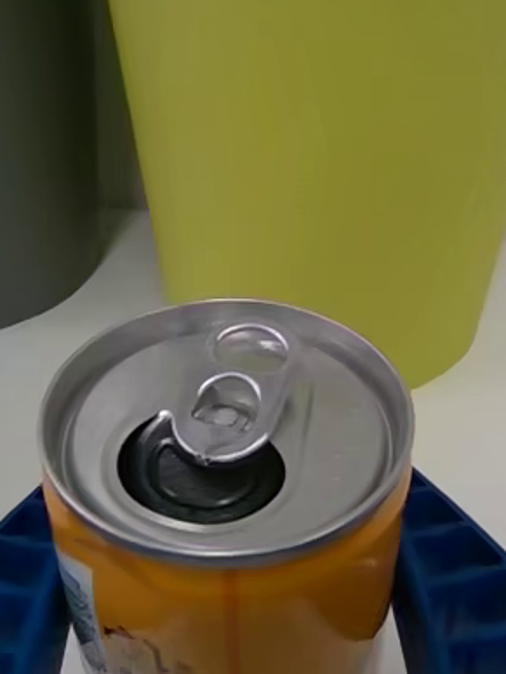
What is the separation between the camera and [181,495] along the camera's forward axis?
0.100 metres

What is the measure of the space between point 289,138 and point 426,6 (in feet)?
0.191

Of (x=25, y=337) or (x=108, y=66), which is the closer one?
(x=25, y=337)

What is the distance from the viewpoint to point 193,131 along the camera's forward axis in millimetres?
236

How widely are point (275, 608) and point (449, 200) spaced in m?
0.191

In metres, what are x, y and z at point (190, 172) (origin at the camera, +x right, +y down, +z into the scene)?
(-0.023, -0.062, 0.251)

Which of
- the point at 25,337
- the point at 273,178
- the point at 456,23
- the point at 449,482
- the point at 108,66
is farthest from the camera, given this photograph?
the point at 108,66

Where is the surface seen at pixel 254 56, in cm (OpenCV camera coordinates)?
(0.1, -8.8, 20.7)

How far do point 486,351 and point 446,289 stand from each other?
6.5 cm

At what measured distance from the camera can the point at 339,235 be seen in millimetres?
250

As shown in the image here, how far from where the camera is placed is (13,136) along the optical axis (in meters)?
0.290

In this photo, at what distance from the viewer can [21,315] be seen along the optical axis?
1.142ft

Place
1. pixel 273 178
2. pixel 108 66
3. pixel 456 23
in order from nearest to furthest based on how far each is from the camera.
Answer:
pixel 456 23 → pixel 273 178 → pixel 108 66

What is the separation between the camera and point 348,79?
0.209 meters

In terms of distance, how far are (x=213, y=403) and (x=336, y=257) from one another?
15.5cm

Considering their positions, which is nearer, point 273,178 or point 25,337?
point 273,178

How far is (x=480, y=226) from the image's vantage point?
10.63 inches

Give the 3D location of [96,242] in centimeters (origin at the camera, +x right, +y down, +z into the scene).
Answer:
(-9.1, -5.5, 39.1)

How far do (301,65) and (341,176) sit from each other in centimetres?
4.3

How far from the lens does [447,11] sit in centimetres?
19.8

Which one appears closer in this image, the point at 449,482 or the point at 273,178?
the point at 273,178

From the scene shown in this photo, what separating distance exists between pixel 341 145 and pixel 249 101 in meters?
0.034

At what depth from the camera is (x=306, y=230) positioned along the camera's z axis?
24.9cm
